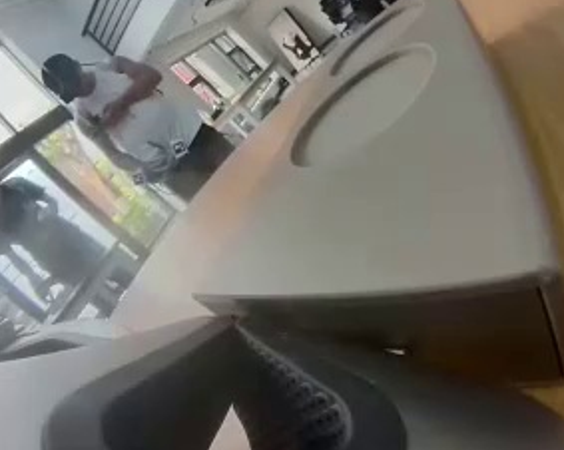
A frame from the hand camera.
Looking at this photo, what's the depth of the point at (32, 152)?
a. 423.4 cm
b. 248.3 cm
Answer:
a.
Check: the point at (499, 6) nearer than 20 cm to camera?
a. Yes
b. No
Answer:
b.
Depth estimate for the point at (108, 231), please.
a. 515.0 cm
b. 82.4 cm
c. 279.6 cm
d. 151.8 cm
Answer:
a.
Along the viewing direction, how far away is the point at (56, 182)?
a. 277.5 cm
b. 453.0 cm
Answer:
b.
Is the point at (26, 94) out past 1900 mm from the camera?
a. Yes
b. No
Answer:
a.
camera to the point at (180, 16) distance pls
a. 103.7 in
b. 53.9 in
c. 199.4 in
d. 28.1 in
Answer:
c.
